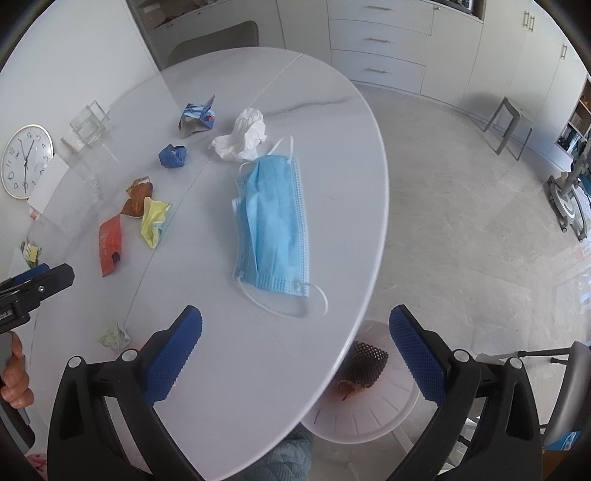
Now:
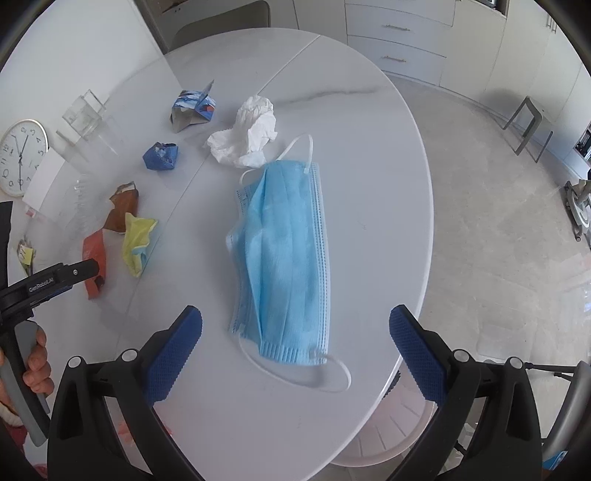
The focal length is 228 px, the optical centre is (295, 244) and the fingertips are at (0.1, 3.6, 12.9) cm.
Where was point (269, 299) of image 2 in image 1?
[262, 241]
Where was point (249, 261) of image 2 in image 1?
[249, 216]
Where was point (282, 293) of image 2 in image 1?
[271, 237]
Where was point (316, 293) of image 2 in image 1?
[297, 240]
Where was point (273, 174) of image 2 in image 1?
[264, 163]
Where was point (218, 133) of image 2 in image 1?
[219, 137]
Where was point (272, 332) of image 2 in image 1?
[265, 266]
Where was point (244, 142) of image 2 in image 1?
[241, 143]
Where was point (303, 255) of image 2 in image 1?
[286, 214]
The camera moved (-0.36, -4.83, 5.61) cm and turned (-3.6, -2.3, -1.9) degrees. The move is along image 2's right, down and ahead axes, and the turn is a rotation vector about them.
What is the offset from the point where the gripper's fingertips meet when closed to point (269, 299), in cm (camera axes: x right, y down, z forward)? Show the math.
Same point in image 1: (262, 241)
Lens distortion: small
Corrected for the turn = (262, 241) rotated by (3.6, 2.3, 1.9) degrees = (272, 226)
Disparity in y = 226 − 299 = -73 px
Pixels from centre = 226 − 244 = -18 px
Depth = (focal length × move down − pixels from centre × move ahead) ÷ disparity = (228 × (-4.83) − (-18) × 5.61) ÷ (-73) = (-1101.24 − (-100.98)) ÷ (-73) = -1000.26 ÷ (-73) = 13.7 cm
Right of the camera = (x − centre x) × depth ÷ focal length = (269 − 295) × 13.7 ÷ 228 = -1.6 cm
Down from the camera = (y − centre y) × depth ÷ focal length = (299 − 244) × 13.7 ÷ 228 = 3.3 cm
Offset = (right, down, depth) − fingertips = (-1.6, 3.3, 13.7) − (0.1, 3.6, 12.9) = (-1.7, -0.3, 0.8) cm
Between the fingers? maybe
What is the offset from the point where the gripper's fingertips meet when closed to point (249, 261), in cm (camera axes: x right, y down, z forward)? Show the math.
Same point in image 1: (249, 216)
Lens distortion: small
Corrected for the turn = (249, 216) rotated by (3.6, 2.3, 1.9) degrees = (259, 200)
Disparity in y = 200 − 261 = -61 px
Pixels from centre = 200 − 244 = -44 px
Depth = (focal length × move down − pixels from centre × move ahead) ÷ disparity = (228 × (-4.83) − (-44) × 5.61) ÷ (-61) = (-1101.24 − (-246.84)) ÷ (-61) = -854.4 ÷ (-61) = 14.0 cm
Right of the camera = (x − centre x) × depth ÷ focal length = (249 − 295) × 14.0 ÷ 228 = -2.8 cm
Down from the camera = (y − centre y) × depth ÷ focal length = (261 − 244) × 14.0 ÷ 228 = 1.0 cm
Offset = (right, down, depth) − fingertips = (-2.8, 1.0, 14.0) − (0.1, 3.6, 12.9) = (-2.9, -2.6, 1.1) cm
Between the fingers? no
